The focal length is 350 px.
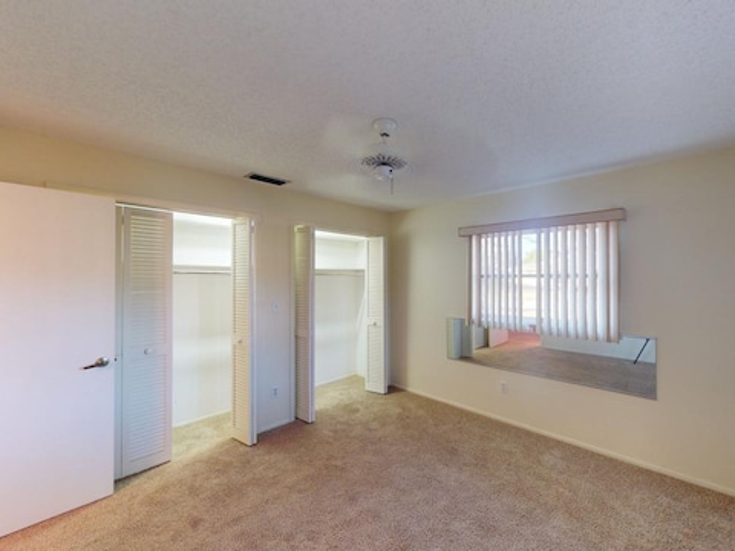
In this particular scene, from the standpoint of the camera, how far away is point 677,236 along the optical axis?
2.39 meters

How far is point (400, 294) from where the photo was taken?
4.76m

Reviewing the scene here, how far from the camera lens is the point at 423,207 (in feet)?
14.6

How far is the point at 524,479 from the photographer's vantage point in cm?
250

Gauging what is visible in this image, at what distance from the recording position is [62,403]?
250cm

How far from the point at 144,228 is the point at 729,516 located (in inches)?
180

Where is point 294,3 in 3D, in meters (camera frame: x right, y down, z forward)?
(-0.23, -0.93, 1.24)

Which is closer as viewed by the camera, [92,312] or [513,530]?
[513,530]

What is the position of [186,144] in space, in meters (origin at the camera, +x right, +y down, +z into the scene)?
(-1.23, -0.92, 2.66)

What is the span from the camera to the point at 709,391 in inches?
87.6

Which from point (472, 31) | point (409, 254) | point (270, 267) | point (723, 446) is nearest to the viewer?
point (472, 31)

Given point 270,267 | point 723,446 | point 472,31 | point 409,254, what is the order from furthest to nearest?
point 409,254, point 270,267, point 723,446, point 472,31

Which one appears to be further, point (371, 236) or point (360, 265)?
point (360, 265)

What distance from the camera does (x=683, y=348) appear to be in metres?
2.35

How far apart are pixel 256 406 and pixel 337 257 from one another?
8.40 feet

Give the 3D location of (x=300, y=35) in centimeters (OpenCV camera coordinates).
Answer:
(-24, -93, 141)

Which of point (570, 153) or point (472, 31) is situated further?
point (570, 153)

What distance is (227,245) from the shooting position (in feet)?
14.8

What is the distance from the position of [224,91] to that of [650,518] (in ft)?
11.5

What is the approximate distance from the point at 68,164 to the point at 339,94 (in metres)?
2.10

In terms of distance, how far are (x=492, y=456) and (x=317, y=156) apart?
284cm

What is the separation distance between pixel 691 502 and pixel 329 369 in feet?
13.6

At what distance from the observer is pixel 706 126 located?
1879 mm
